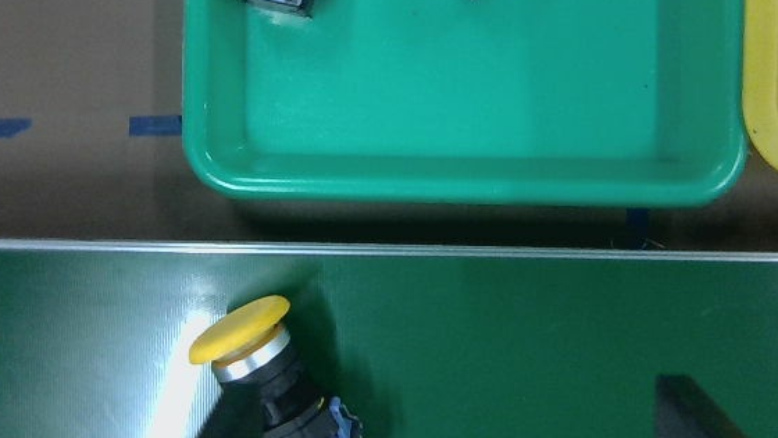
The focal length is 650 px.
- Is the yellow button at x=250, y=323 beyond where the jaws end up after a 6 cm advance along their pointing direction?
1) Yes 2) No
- 1
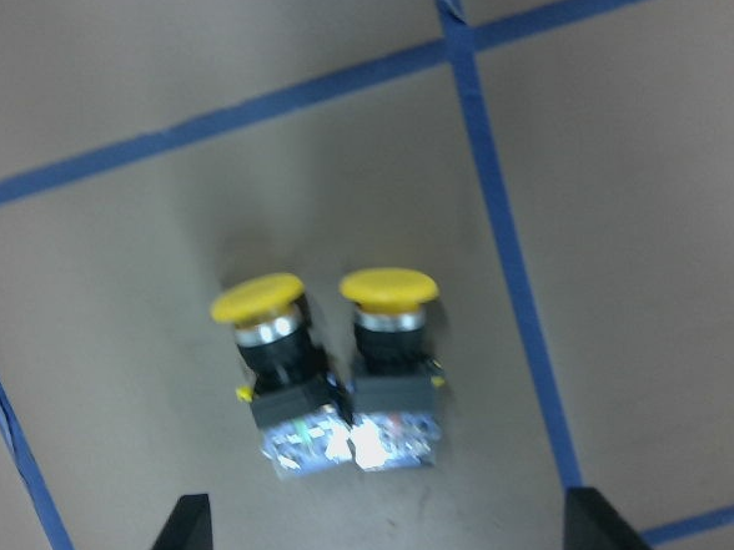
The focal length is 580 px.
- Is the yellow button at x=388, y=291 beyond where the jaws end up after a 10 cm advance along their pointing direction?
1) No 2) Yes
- 1
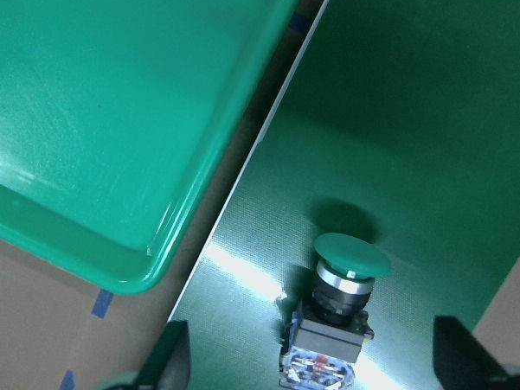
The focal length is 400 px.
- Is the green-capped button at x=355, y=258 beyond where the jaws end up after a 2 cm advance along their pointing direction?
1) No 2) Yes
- 2
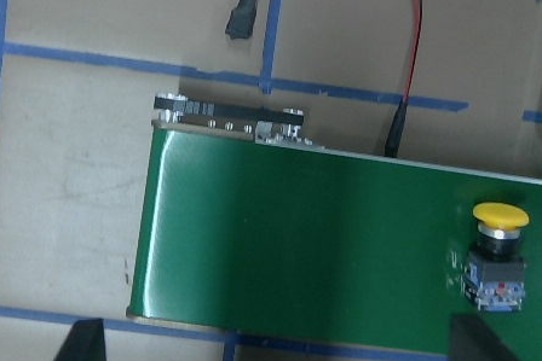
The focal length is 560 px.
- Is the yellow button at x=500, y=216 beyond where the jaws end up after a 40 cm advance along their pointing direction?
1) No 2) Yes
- 1
